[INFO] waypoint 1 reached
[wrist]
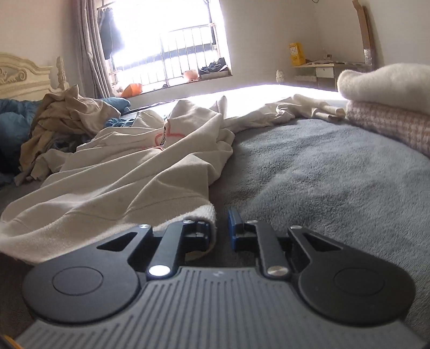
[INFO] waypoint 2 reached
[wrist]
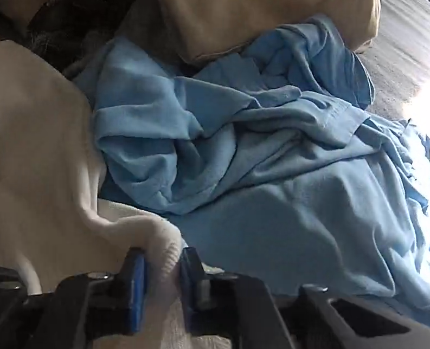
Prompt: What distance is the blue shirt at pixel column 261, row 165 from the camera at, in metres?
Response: The blue shirt at pixel column 261, row 165 sits about 0.2 meters away.

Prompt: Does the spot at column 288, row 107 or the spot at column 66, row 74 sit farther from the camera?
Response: Farther: the spot at column 66, row 74

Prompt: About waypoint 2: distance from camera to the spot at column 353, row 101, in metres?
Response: 0.3 meters, roughly.

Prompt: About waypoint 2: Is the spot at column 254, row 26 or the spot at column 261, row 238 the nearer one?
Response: Should be the spot at column 261, row 238.

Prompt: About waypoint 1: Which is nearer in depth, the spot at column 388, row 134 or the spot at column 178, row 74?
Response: That would be the spot at column 388, row 134.

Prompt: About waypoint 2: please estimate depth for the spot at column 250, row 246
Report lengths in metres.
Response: Estimated at 0.2 meters.

